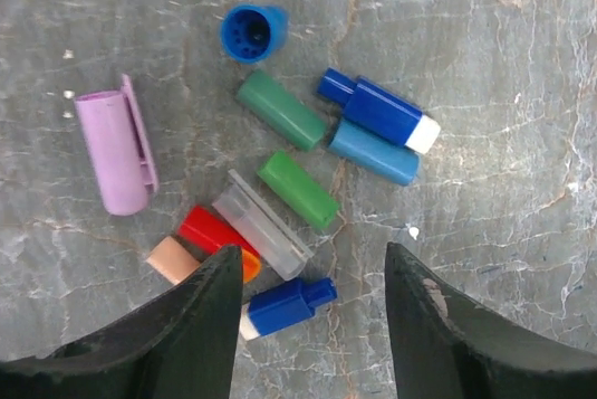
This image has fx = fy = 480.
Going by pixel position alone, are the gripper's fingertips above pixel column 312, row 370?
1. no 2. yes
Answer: 2.
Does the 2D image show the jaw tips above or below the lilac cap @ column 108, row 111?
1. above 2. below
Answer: 2.
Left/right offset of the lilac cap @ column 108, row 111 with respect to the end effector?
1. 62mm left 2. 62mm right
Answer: 1.
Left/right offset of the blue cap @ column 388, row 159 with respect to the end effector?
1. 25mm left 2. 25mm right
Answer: 2.
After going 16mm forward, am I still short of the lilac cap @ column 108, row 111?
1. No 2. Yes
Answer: 2.
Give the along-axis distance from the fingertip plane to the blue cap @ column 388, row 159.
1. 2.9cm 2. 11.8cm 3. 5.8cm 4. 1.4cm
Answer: 1.
